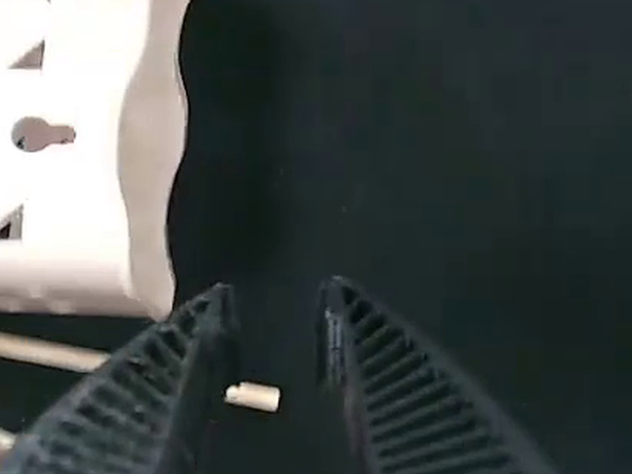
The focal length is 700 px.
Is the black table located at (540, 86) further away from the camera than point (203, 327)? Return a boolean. True
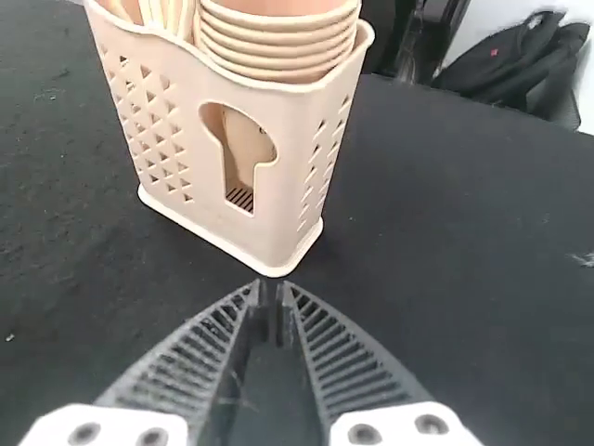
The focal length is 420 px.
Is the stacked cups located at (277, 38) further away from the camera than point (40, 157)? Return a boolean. False
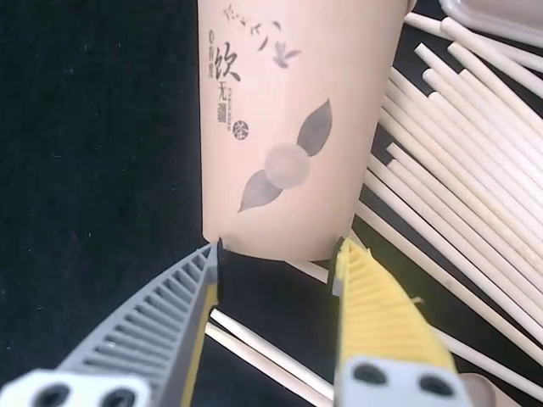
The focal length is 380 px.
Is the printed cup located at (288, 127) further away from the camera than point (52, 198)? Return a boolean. False
